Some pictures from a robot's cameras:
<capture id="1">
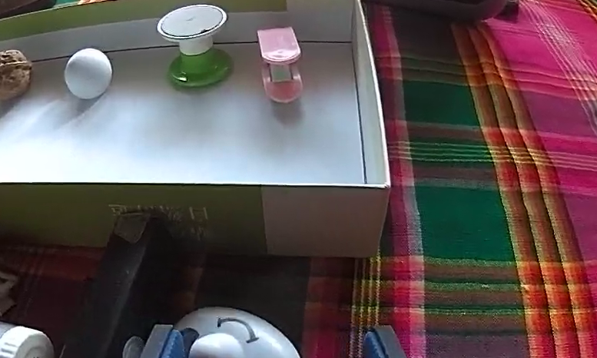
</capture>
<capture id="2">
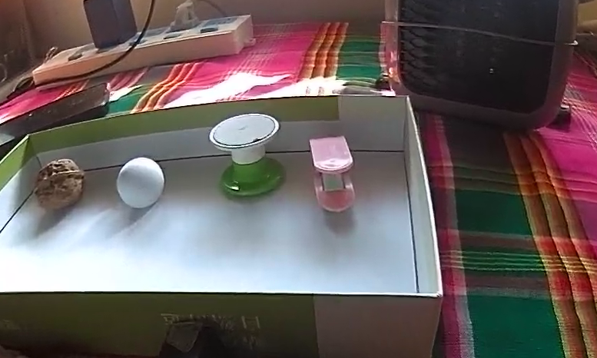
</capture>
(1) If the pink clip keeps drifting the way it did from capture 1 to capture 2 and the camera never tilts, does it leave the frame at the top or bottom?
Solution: bottom
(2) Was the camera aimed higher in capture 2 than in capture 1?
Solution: yes
